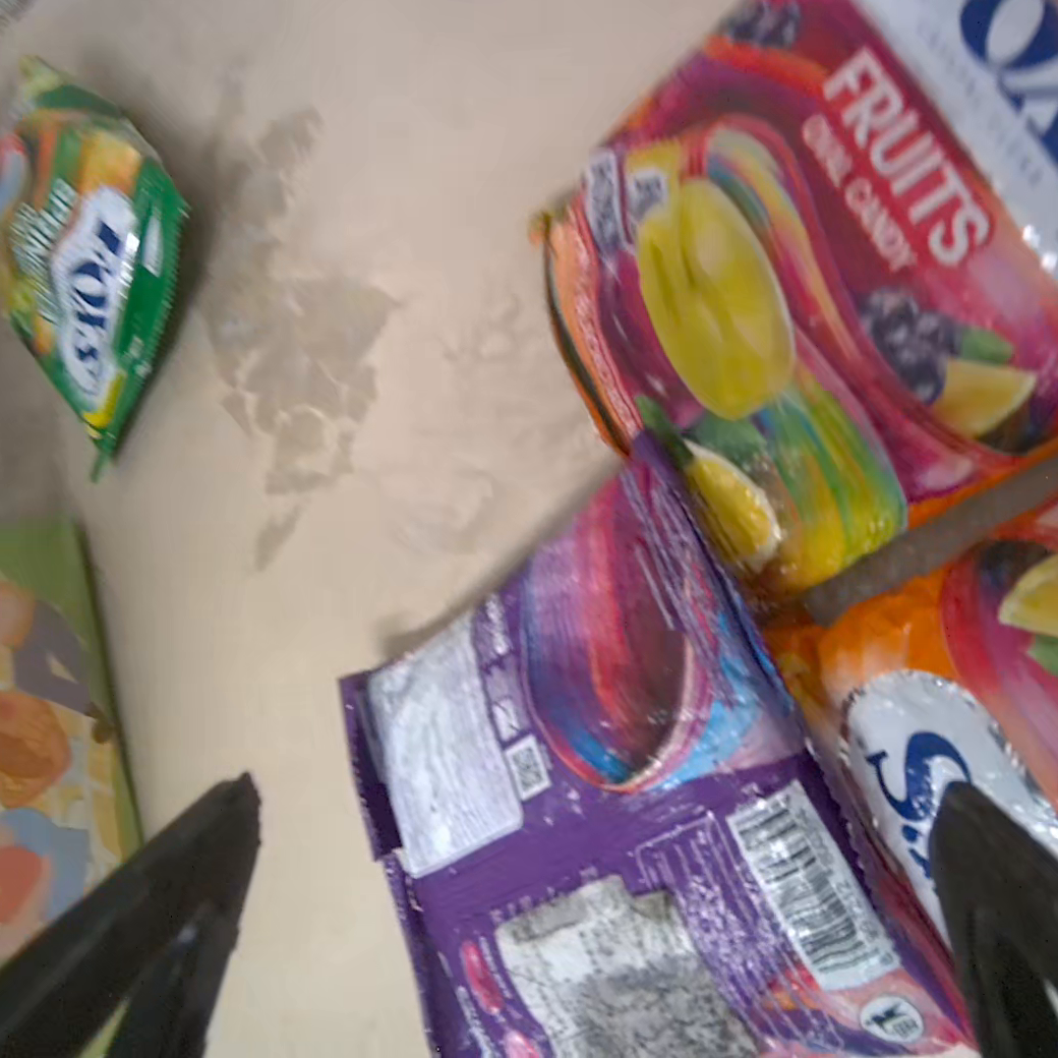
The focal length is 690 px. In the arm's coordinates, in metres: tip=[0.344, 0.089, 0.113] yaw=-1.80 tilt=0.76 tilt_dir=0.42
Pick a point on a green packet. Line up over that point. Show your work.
Green packet: pixel (71, 221)
Where the gripper would land: (728, 719)
Error right in the image ≈ -0.278 m
Error up in the image ≈ 0.157 m
Image right, in the arm's axes = (cos(yaw), sin(yaw)) = (cos(-1.80), sin(-1.80)) = (-0.227, -0.974)
Image up, in the arm's axes = (-sin(yaw), cos(yaw)) = (0.974, -0.227)
Move = error right × image right + error up × image up = -0.278 × (-0.227, -0.974) + 0.157 × (0.974, -0.227) = (0.216, 0.235) m
Goal = tip + move = (0.344, 0.089) + (0.216, 0.235) = (0.560, 0.324) m
Distance to move = √(0.216² + 0.235²) = 0.319 m
Lined up before the move (within 0.02 m)? 0.319 ≥ 0.02, so no
